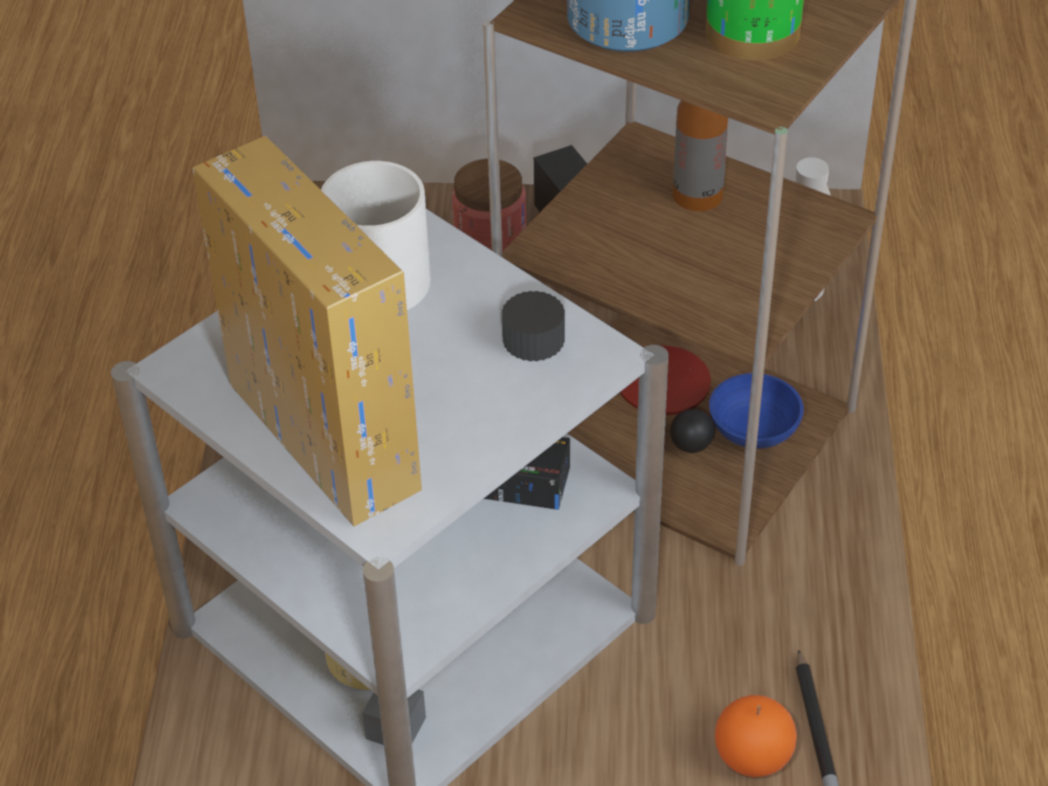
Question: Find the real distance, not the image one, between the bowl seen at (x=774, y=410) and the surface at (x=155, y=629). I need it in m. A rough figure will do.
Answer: About 1.1 m

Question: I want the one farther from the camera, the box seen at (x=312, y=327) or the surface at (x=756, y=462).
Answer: The surface at (x=756, y=462)

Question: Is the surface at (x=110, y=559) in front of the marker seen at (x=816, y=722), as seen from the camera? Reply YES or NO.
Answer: NO

